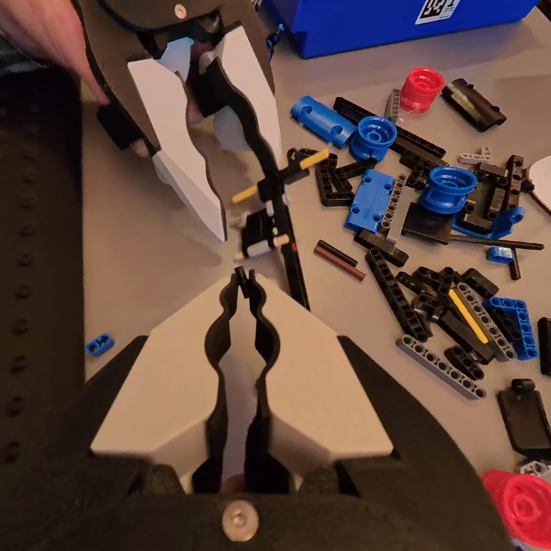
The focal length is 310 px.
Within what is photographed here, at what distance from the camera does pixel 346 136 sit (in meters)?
0.27

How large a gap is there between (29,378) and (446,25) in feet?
1.57

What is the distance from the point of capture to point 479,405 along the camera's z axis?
7.58 inches

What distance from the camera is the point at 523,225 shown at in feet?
0.86

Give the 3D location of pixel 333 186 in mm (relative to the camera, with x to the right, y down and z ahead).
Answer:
(43, -68, 259)

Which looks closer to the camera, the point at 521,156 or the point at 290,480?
the point at 290,480

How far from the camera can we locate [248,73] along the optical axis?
19.7 cm

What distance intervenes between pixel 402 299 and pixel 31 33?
0.930 ft

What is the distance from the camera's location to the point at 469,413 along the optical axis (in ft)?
0.62

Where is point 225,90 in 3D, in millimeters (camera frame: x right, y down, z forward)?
(-32, -109, 197)

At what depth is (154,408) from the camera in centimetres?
6.6

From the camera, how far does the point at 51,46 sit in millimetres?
186

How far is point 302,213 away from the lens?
0.802 ft

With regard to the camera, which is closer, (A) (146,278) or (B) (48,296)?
(B) (48,296)

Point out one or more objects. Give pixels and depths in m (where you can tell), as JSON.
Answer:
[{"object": "red wheel", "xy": [526, 508], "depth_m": 0.160}, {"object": "small black connector", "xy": [243, 274]}]

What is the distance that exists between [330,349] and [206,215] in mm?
131

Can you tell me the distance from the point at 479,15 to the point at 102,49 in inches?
15.51

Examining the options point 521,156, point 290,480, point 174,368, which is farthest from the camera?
point 521,156
